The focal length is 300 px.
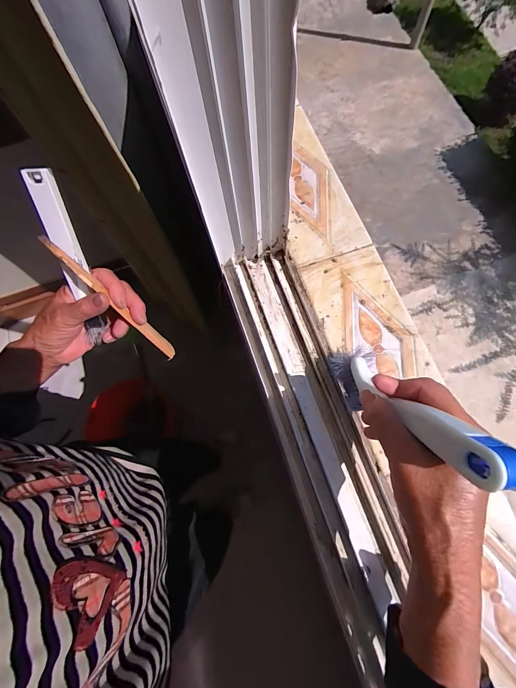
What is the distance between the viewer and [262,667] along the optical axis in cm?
98.3

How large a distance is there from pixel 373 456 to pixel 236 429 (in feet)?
3.413

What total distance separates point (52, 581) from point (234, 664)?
1.233 metres

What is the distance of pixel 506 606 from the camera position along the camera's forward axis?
257 millimetres

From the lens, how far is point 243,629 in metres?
1.089

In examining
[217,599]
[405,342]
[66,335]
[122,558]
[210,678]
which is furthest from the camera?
[217,599]

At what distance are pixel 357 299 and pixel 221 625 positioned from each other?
4.432ft

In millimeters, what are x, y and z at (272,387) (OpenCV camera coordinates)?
(15, 45, 311)

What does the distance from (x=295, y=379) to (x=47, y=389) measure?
1402 millimetres

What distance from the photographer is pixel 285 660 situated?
99.4cm

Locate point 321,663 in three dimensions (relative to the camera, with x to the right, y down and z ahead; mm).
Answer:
(205, 1031, 969)

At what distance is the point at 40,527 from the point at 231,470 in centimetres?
114.0

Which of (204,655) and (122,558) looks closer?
(122,558)

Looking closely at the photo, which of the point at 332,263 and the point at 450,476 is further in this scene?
the point at 332,263

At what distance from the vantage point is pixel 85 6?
410 mm

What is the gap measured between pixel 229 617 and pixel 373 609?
1.205 meters

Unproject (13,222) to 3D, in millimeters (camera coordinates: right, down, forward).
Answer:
(-705, -350, 868)

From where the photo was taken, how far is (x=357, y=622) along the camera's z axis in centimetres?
25.2

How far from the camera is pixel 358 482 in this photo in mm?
290

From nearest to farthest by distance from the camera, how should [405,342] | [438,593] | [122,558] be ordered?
[438,593] → [122,558] → [405,342]

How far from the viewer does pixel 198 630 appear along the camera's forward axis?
3.632 ft

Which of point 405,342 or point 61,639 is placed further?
point 405,342

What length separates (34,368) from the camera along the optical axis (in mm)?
309
